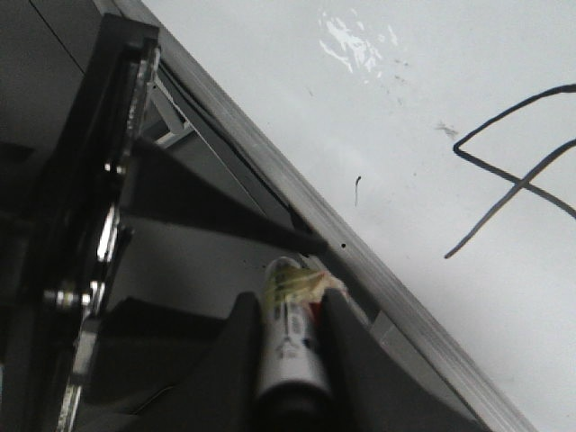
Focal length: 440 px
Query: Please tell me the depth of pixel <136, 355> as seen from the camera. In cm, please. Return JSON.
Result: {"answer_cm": 13.1}
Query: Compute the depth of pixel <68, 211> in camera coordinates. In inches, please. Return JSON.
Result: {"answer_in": 4.9}
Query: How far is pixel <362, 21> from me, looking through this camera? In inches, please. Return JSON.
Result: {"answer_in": 9.6}
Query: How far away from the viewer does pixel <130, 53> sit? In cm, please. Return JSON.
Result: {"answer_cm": 14.8}
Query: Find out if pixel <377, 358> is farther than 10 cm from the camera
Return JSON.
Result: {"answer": false}
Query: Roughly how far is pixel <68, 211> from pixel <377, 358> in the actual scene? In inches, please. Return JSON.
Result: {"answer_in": 3.7}
